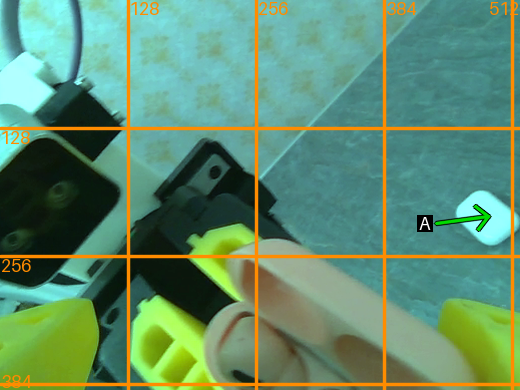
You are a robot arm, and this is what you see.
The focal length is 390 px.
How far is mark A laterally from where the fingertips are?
For the fingers to line up with mark A, the hand should shift 23.1 cm to the right.

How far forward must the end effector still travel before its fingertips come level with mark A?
For the fingertips to be even with mark A, the arm must advance 27.3 cm.

